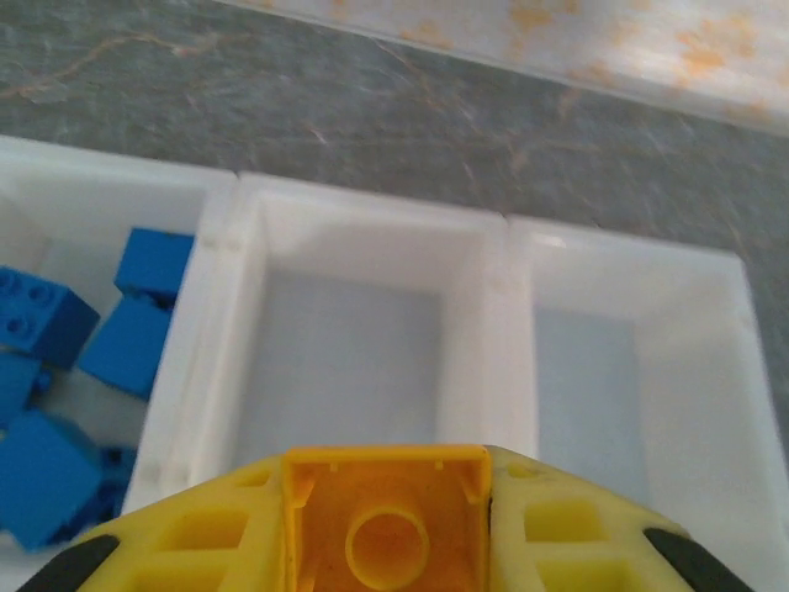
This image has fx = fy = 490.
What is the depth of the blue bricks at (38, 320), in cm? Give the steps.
True span ~ 3.2 cm
Edges: (26, 352), (53, 283)
Span in pixels = sqrt((53 - 26)**2 + (352 - 283)**2) = 74 px
Distance = focal length * true span / span in pixels = 490 * 3.2 / 74 = 21.2 cm
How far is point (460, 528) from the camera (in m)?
0.088
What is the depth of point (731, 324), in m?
0.224
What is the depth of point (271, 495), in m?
0.073
